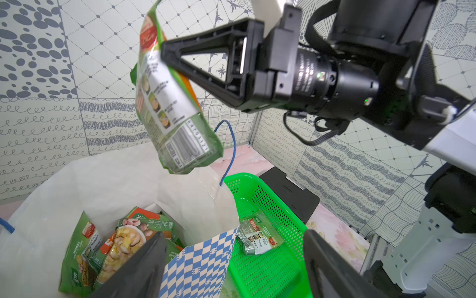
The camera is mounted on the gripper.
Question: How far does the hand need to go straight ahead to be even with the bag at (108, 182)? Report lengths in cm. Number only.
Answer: 20.6

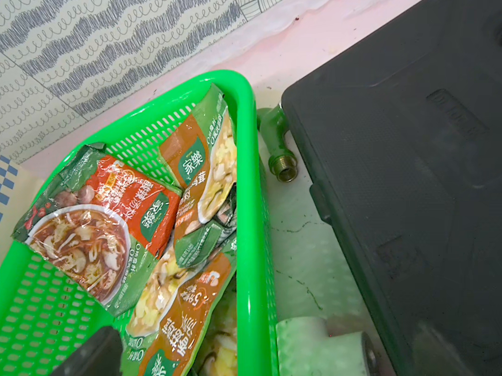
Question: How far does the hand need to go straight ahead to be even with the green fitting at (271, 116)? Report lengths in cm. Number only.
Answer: 25.7

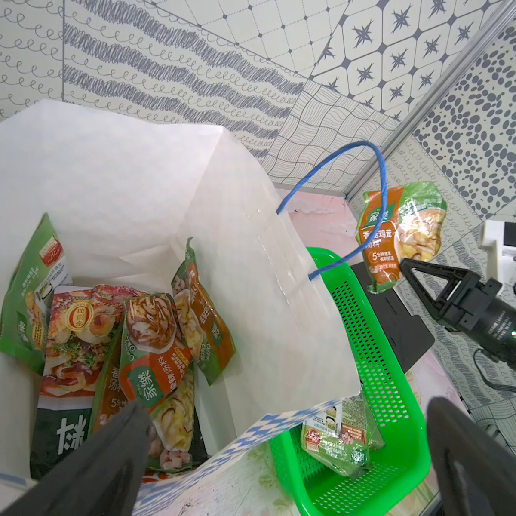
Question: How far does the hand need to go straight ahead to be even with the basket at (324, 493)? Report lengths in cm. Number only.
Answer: 15.3

